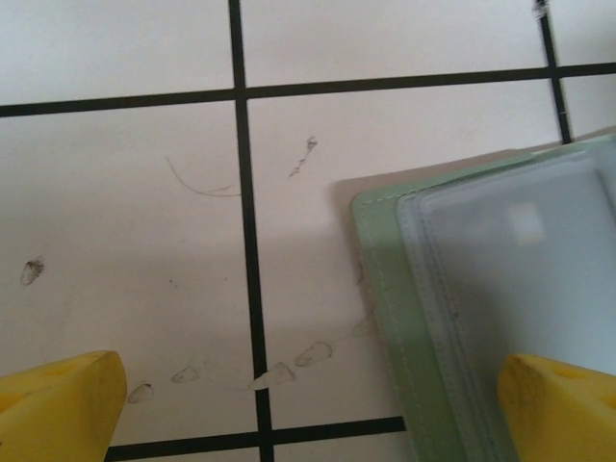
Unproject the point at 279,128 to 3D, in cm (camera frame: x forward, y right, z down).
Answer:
(11.5, -0.8, -3.2)

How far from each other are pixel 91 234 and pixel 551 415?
0.122m

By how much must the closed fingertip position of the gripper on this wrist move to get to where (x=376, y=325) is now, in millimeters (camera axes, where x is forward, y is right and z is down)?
(14, 19, -8)

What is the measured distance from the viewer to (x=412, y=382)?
0.101 m

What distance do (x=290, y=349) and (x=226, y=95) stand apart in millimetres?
78

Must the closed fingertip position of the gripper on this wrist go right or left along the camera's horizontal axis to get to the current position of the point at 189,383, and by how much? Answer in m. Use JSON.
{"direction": "left", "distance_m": 0.034}

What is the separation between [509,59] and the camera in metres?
0.120

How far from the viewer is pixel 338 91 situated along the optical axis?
4.62 inches

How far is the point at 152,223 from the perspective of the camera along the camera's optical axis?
11.0 centimetres

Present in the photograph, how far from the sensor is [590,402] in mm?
67

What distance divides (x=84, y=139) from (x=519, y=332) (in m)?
0.138

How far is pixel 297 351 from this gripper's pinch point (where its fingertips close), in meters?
0.013

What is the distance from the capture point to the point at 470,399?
0.098m

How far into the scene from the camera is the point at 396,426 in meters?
0.104

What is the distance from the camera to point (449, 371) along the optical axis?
100mm

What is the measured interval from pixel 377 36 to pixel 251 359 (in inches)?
4.17

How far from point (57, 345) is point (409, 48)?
137 millimetres

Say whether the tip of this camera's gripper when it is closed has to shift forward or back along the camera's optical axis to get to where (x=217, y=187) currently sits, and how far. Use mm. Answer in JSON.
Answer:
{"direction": "forward", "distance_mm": 18}

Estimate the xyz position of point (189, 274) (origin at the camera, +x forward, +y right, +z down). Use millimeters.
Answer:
(109, -33, 12)

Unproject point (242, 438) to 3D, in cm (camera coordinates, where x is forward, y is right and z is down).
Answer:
(10.3, -1.7, 5.6)

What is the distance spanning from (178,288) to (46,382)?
0.040 meters

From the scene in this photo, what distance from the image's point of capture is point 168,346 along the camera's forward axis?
10.6 cm
